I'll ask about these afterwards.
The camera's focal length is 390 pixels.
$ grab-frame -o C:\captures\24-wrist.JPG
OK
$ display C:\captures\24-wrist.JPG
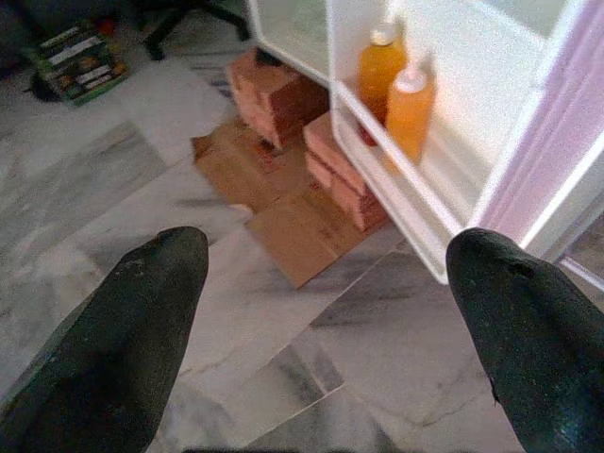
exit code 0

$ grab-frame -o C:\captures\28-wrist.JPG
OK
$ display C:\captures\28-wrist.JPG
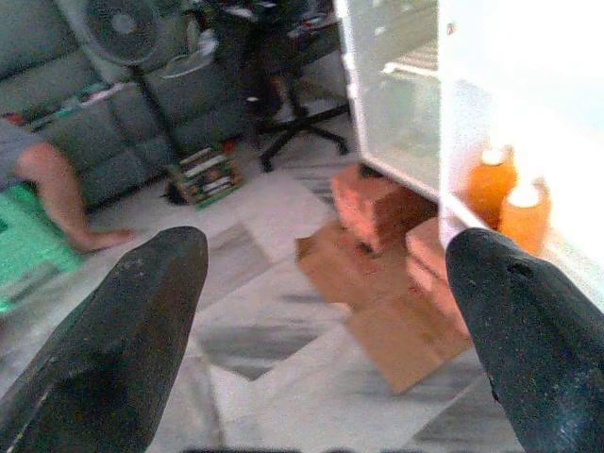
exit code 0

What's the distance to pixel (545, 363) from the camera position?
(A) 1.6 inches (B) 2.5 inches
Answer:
B
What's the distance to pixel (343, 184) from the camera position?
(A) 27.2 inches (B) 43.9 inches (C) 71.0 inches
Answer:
B
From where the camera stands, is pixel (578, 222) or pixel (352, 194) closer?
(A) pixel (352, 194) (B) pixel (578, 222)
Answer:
B
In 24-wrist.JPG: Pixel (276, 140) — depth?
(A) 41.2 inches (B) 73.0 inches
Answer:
A
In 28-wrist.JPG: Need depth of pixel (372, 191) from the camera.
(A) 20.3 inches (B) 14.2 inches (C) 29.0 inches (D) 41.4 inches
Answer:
D
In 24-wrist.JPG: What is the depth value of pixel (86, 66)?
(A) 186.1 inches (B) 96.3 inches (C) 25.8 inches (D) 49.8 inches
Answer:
D
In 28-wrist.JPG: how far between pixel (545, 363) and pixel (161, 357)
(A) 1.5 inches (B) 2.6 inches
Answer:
B
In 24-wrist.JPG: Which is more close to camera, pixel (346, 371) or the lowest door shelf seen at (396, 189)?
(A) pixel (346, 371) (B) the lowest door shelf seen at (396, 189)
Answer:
B
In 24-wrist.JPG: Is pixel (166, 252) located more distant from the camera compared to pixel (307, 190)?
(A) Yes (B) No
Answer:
B
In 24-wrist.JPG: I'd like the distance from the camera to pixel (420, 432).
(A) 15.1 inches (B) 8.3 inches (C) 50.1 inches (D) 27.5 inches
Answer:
D
